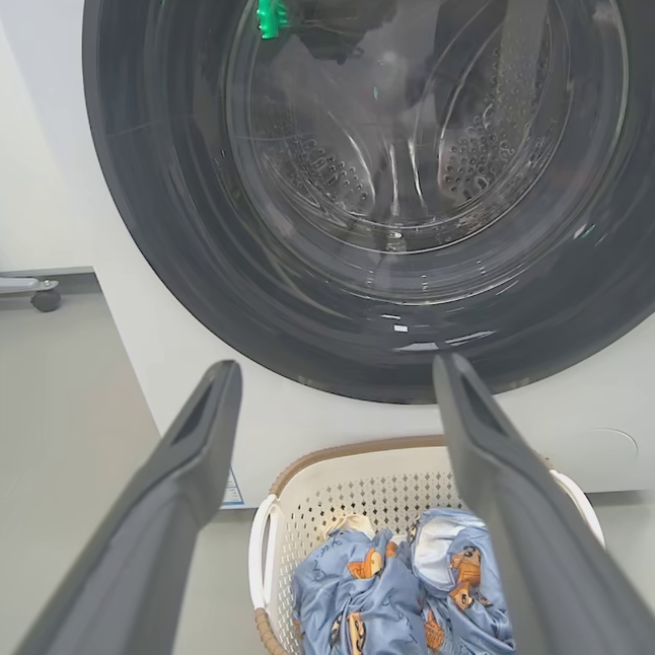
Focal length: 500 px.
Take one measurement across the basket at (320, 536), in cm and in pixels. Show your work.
Real size ≈ 23.4 cm
Endpoints: (251, 600), (429, 437)
Apparent size = √((429 - 251)² + (600 - 437)²) = 241 px
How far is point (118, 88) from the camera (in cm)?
35.1
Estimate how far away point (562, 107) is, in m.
0.389
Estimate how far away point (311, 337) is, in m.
0.451
